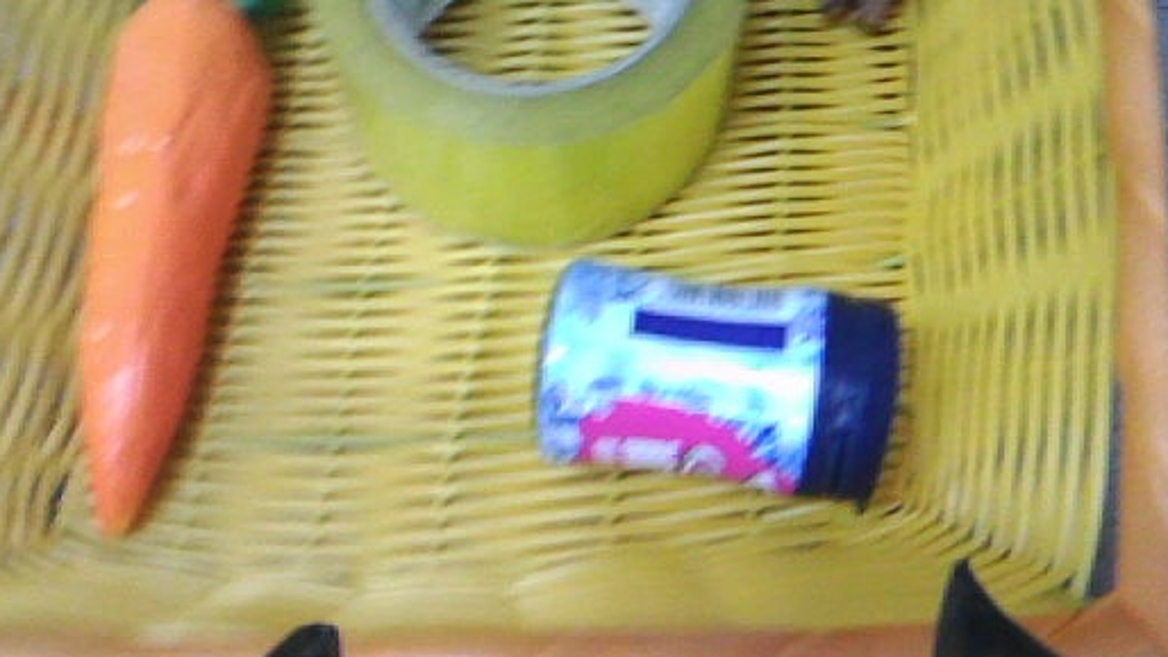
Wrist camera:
<question>How wide must the gripper open to fit around the small printed can (mm)?</question>
<answer>About 43 mm.</answer>
<question>Measure the small printed can for me, longest side. [mm]</question>
<answer>About 78 mm.</answer>
<question>So how far away from us is the toy carrot in this picture (mm)?</question>
<answer>About 284 mm.</answer>
<question>Which has the larger distance to the camera, the small printed can or the tape?</question>
<answer>The tape.</answer>
